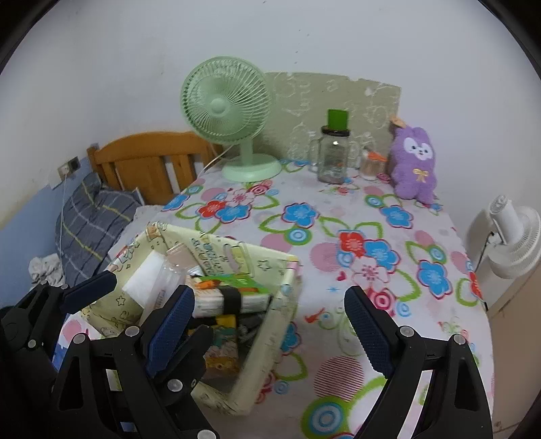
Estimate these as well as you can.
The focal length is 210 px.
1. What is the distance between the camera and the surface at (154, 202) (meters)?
About 0.924 meters
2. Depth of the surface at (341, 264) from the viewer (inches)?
About 12.1 inches
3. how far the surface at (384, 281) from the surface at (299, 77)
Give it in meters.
About 0.556 meters
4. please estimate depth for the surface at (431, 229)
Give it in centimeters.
About 35.6 centimeters
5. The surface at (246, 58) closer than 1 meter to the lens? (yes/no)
Yes
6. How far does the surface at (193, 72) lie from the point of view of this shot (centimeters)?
About 33.4 centimeters
